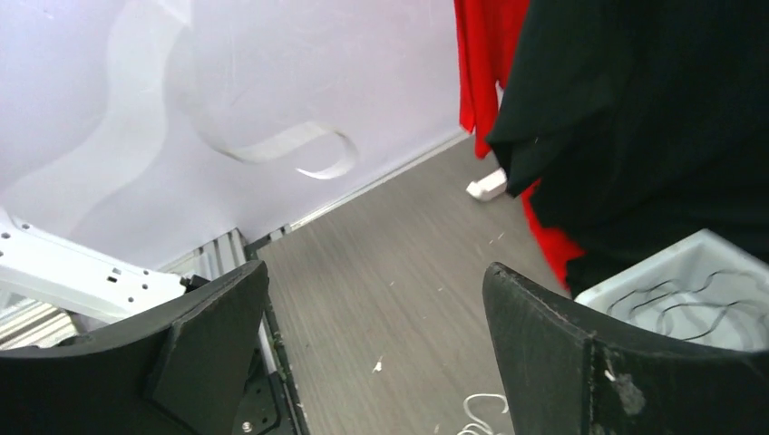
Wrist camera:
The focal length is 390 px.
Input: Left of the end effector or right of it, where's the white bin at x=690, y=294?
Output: right
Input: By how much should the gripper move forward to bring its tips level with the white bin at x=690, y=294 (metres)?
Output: 0.107 m
